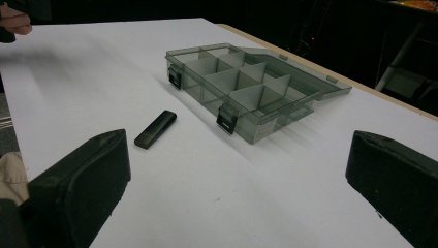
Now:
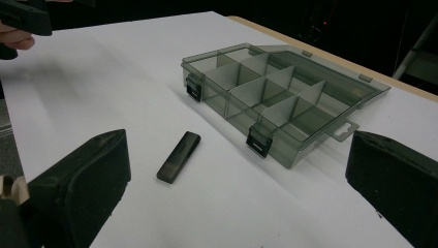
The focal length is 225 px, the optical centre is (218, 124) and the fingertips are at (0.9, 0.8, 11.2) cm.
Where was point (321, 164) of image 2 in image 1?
[280, 142]
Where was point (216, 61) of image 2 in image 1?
[198, 56]
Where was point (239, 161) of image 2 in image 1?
[208, 136]
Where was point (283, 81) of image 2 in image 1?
[256, 75]
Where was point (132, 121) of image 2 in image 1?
[117, 101]
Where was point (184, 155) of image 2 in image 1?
[160, 127]
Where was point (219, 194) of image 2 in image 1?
[187, 159]
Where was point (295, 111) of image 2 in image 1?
[263, 99]
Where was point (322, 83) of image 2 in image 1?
[288, 77]
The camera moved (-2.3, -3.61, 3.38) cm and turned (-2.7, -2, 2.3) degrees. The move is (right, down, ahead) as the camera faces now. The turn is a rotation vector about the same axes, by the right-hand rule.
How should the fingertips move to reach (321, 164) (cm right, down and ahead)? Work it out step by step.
Same point in image 1: (280, 142)
Lens distortion: small
With the camera's turn undone = (280, 142) rotated by (2.7, 2, -2.3) degrees = (289, 129)
Parallax in y = 129 - 164 = -35 px
Pixels from centre = 129 - 124 = 5 px
Depth = (focal length × move down - pixels from centre × move ahead) / parallax = (225 × (-3.61) - 5 × 3.38) / (-35) = (-812.25 - 16.9) / (-35) = -829.15 / (-35) = 23.7 cm
Right of the camera ≈ 11.0 cm
Down from the camera ≈ 4.3 cm
Offset = (right, down, depth) - fingertips = (11.0, 4.3, 23.7) - (0.9, 0.8, 11.2) = (10.1, 3.5, 12.5) cm
Between the fingers? no
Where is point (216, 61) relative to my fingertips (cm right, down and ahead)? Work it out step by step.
Same point in image 1: (198, 56)
Lens distortion: small
With the camera's turn undone = (198, 56) rotated by (2.7, 2, -2.3) degrees = (203, 45)
Parallax in y = 45 - 61 = -16 px
Pixels from centre = 45 - 124 = -79 px
Depth = (focal length × move down - pixels from centre × move ahead) / parallax = (225 × (-3.61) - (-79) × 3.38) / (-16) = (-812.25 - (-267.02)) / (-16) = -545.23 / (-16) = 34.1 cm
Right of the camera = (x - centre x) × depth / focal length = (216 - 218) × 34.1 / 225 = -0.3 cm
Down from the camera = (y - centre y) × depth / focal length = (61 - 124) × 34.1 / 225 = -9.5 cm
Offset = (right, down, depth) - fingertips = (-0.3, -9.5, 34.1) - (0.9, 0.8, 11.2) = (-1.2, -10.3, 22.9) cm
Between the fingers? no
